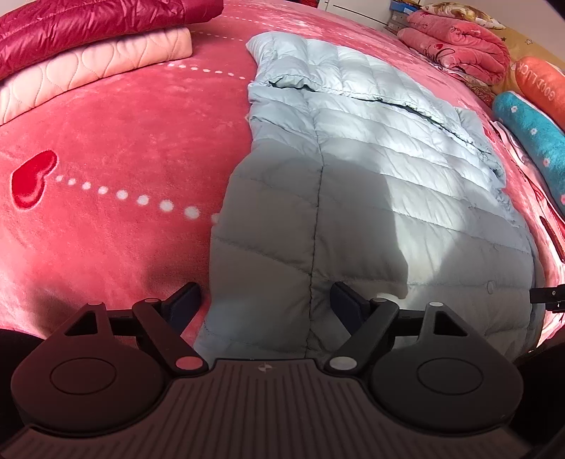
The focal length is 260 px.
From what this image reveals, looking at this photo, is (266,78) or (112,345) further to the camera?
(266,78)

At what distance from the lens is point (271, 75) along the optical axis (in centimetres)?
21.1

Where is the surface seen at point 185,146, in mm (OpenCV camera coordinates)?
(-55, -50, 159)

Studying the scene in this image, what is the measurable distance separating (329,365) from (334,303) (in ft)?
0.197

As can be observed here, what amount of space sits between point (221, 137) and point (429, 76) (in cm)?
74.3

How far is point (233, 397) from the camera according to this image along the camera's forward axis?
0.158 ft

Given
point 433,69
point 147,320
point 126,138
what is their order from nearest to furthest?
point 147,320 < point 126,138 < point 433,69

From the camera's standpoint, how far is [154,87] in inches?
7.52

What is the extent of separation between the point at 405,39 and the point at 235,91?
58.29 inches

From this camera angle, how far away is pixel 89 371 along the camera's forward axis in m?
0.048

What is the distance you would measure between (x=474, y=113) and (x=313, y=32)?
37.5 cm

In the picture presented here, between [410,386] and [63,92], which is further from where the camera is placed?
[63,92]

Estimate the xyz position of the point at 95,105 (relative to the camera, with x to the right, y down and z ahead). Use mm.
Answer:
(-148, -101, 170)

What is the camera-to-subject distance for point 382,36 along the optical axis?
0.887 m

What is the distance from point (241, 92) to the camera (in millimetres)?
207

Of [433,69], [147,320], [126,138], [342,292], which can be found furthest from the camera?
[433,69]

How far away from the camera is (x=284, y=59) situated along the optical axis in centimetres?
22.3

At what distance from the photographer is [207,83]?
0.207 m

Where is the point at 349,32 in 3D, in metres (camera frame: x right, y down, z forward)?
(0.242, -0.583, 0.617)

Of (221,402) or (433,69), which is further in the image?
(433,69)

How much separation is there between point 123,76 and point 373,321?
0.930ft

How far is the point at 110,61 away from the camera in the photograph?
0.638 feet

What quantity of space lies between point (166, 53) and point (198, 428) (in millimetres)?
312
